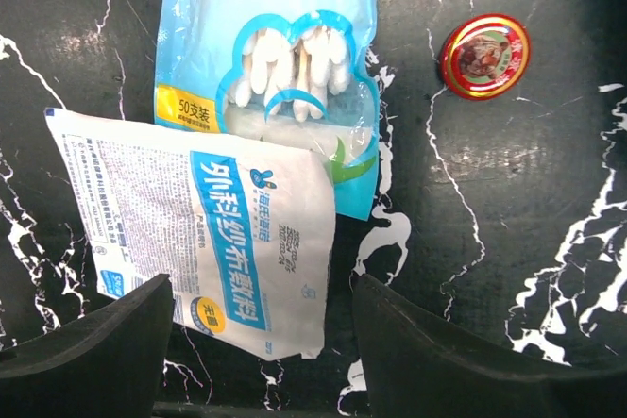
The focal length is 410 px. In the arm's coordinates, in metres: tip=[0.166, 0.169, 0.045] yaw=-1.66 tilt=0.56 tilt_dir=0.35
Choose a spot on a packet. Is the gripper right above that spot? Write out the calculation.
Packet: pixel (216, 245)
Going straight down, the gripper lands at: (261, 282)
Error right in the picture ≈ -0.017 m
Error up in the picture ≈ 0.012 m
Picture right, in the arm's axes = (cos(yaw), sin(yaw)) = (cos(-1.66), sin(-1.66)) = (-0.089, -0.996)
Picture up, in the arm's axes = (-sin(yaw), cos(yaw)) = (0.996, -0.089)
Move = error right * picture right + error up * picture up = -0.017 * (-0.089, -0.996) + 0.012 * (0.996, -0.089) = (0.013, 0.016) m
Target = tip + move = (0.166, 0.169) + (0.013, 0.016) = (0.179, 0.185) m
Distance to move = sqrt(0.013^2 + 0.016^2) = 0.021 m
Lined up (within 0.02 m)? 0.021 >= 0.02, so no
